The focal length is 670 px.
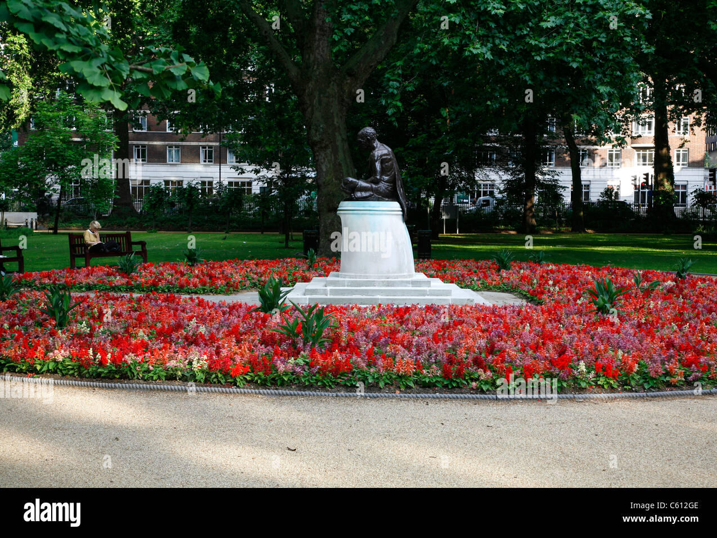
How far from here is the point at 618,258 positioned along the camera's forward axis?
20673 mm

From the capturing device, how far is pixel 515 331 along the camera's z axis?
747cm

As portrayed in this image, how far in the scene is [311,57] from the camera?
16.8m

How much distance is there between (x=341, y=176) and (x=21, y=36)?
72.2 ft

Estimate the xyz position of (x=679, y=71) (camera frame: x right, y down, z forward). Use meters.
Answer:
(11.06, -6.80, 23.24)

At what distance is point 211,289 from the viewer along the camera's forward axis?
485 inches

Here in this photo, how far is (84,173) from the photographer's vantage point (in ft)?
116

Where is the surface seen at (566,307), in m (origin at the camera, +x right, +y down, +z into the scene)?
(2.80, 0.52, 9.11)

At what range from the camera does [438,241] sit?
3028 centimetres

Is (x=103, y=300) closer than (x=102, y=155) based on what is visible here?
Yes

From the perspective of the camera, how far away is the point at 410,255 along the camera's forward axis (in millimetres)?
11083

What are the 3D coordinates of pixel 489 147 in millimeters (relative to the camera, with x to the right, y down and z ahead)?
(7363, -6810, 37879)

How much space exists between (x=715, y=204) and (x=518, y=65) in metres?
32.8

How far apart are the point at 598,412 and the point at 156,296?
6.90 meters

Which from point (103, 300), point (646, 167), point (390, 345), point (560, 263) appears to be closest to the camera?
point (390, 345)

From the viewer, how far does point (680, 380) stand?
20.2 ft

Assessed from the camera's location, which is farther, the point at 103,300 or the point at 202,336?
the point at 103,300

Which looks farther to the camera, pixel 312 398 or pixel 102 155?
pixel 102 155

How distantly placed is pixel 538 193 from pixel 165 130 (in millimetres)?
34238

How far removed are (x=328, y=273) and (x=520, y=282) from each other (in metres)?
3.77

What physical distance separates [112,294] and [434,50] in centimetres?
875

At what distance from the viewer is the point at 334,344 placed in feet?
22.6

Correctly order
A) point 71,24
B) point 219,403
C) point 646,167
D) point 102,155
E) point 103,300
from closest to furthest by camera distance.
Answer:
point 71,24
point 219,403
point 103,300
point 102,155
point 646,167
